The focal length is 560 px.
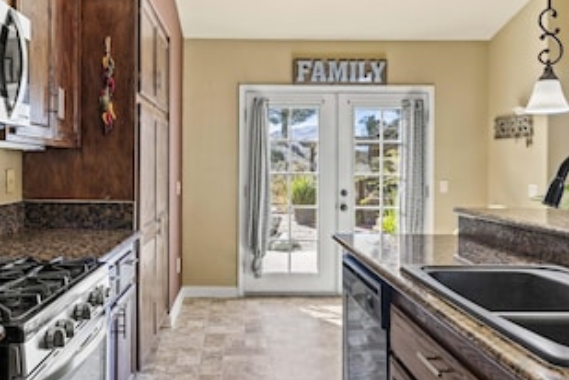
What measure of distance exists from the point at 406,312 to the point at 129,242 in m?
1.42

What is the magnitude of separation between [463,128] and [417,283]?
4.08m

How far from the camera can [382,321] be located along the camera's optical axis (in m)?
2.01

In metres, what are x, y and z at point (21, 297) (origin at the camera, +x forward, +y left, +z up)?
(1.43, 0.69, -0.28)

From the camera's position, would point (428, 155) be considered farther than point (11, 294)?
Yes

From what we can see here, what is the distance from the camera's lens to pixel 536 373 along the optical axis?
3.12 feet

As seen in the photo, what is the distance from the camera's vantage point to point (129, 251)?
8.92 ft

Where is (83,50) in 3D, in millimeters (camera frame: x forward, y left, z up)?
(2851, 1053, 727)

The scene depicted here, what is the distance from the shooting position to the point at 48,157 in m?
2.90

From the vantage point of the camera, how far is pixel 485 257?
2.23 metres

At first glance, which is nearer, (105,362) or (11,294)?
(11,294)

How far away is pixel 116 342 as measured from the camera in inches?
102

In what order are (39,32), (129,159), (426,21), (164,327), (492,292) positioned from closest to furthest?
(492,292), (39,32), (129,159), (164,327), (426,21)

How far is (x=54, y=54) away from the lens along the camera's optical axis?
250 cm

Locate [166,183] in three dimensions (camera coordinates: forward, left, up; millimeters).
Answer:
(4123, 881, 51)

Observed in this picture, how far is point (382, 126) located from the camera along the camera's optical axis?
541cm

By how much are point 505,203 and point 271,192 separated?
207 centimetres

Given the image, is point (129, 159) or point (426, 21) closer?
point (129, 159)

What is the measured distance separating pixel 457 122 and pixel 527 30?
1.05 meters

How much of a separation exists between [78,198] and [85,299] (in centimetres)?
128

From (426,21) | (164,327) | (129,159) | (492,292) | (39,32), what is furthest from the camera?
(426,21)

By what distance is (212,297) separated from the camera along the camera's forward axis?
17.3 feet

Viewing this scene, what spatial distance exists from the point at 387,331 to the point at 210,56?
3.82m
